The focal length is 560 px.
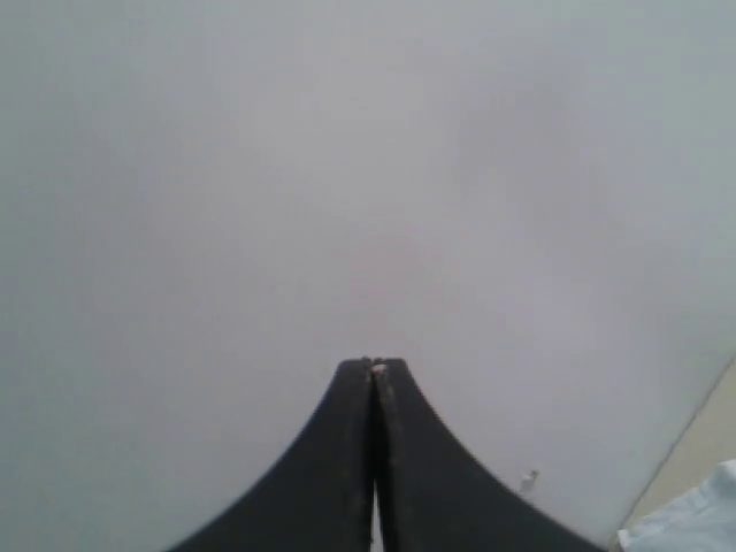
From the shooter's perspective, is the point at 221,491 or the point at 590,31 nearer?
the point at 221,491

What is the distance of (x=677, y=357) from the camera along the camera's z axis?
59.5 centimetres

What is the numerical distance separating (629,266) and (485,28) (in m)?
0.271

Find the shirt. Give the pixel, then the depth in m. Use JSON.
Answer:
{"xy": [690, 524], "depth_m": 0.533}

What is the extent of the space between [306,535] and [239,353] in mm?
378

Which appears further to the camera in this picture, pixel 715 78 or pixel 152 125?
pixel 715 78

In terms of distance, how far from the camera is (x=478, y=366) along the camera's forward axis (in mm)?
512

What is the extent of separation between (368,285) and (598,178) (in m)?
0.255

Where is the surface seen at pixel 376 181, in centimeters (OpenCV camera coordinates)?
(0.9, -5.7, 46.4)

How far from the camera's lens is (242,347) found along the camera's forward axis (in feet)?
1.395

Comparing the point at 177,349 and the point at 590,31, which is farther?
the point at 590,31

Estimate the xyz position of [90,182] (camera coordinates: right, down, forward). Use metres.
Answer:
(-0.185, -0.046, 0.384)

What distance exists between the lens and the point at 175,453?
41.0 centimetres

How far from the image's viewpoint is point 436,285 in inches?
19.36

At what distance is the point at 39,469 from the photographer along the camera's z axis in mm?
381

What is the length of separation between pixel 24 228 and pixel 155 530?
0.229 m

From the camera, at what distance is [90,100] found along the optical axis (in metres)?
0.381

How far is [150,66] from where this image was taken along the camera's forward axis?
1.285 ft
